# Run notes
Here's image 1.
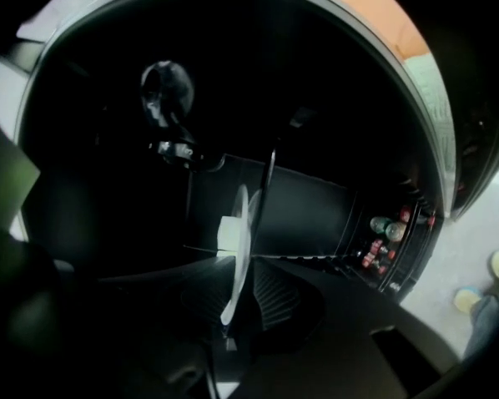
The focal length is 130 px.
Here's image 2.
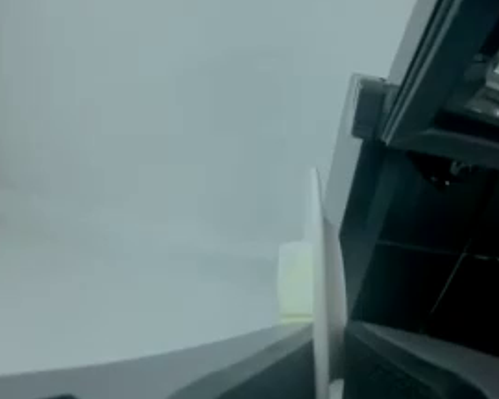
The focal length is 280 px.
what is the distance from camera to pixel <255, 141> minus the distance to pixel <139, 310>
About -12.0 cm
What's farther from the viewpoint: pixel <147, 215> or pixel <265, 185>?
Pixel <147, 215>
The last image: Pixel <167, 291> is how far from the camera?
About 92.3 cm
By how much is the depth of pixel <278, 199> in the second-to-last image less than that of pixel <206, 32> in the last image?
29.1 cm
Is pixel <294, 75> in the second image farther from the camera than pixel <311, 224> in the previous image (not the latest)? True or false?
True
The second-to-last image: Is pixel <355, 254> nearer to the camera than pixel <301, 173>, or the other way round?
Pixel <301, 173>
